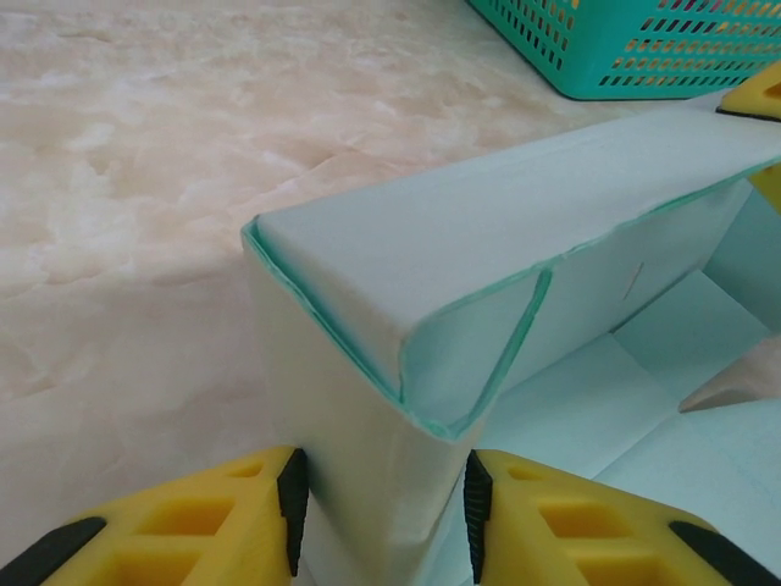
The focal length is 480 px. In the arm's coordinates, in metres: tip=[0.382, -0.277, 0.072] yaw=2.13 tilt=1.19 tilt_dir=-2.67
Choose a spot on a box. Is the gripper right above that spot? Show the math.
Box: pixel (488, 244)
Going straight down, the gripper lands at: (386, 472)
Offset right in the picture ~ 0.004 m
Offset up in the picture ~ 0.012 m
Picture right, in the arm's axes = (cos(yaw), sin(yaw)) = (cos(2.13), sin(2.13)) = (-0.531, 0.848)
Picture up, in the arm's axes = (-sin(yaw), cos(yaw)) = (-0.848, -0.531)
Move = offset right * picture right + offset up * picture up = 0.004 * (-0.531, 0.848) + 0.012 * (-0.848, -0.531) = (-0.012, -0.003) m
Goal = tip + move = (0.382, -0.277) + (-0.012, -0.003) = (0.370, -0.280) m
Length of the move = sqrt((-0.012)**2 + (-0.003)**2) = 0.012 m
Lined up (within 0.02 m)? 0.012 < 0.02, so yes
